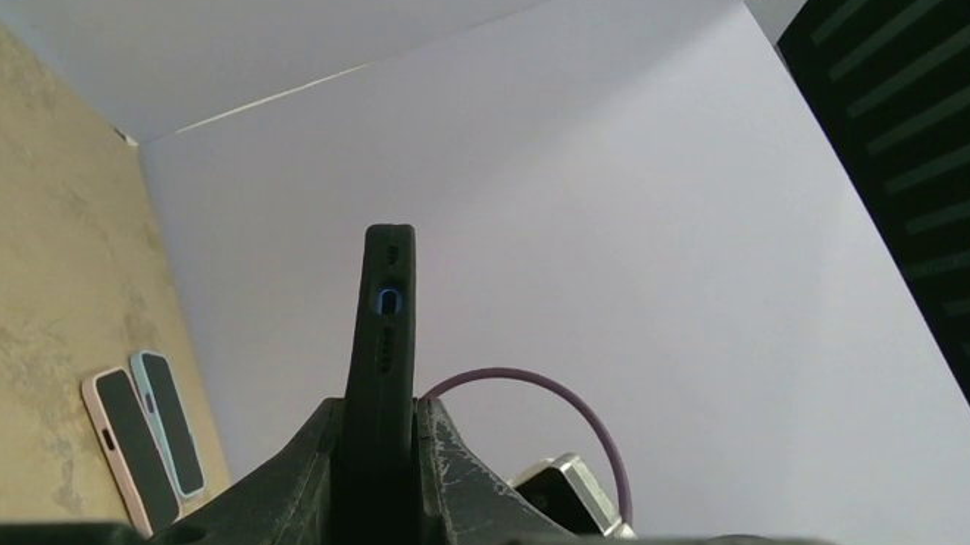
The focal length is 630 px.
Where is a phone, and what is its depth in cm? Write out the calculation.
Location: (147, 362)
Endpoints: (144, 349), (193, 496)
Span in pixels = sqrt((193 - 144)**2 + (496 - 349)**2) = 155 px
True span ~ 15.4 cm
Distance = focal length * true span / span in pixels = 630 * 15.4 / 155 = 62.6 cm
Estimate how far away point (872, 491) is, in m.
0.800
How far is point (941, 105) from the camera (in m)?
2.122
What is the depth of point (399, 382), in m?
0.117
